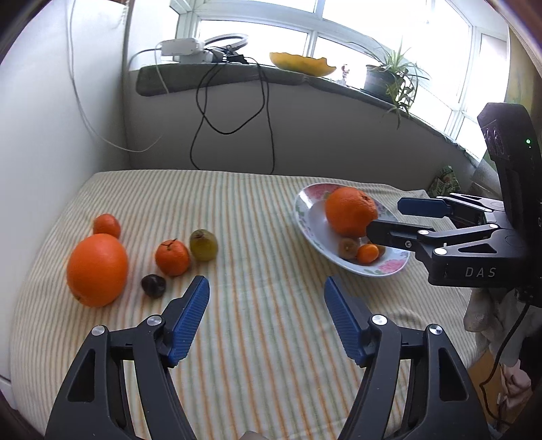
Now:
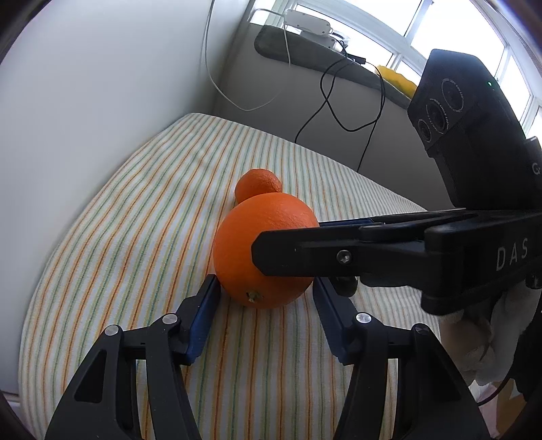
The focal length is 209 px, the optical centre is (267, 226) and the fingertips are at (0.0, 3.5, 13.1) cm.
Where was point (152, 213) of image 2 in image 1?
[59, 262]
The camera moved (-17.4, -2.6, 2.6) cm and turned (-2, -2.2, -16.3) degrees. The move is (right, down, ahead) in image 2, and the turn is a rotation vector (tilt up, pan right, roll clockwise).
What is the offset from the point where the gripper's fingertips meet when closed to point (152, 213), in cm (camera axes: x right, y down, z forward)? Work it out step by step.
Match in image 1: (59, 262)
Lens distortion: too large to triangulate
Depth ≈ 14.6 cm
Right of the camera ≈ -8.9 cm
Down from the camera ≈ -1.0 cm
From the fingertips = (right, down, depth) − fingertips = (-8.9, -1.0, 14.6) − (0.0, 3.5, 13.1) = (-8.9, -4.5, 1.5) cm
Would closing now pinch that exact spot? no
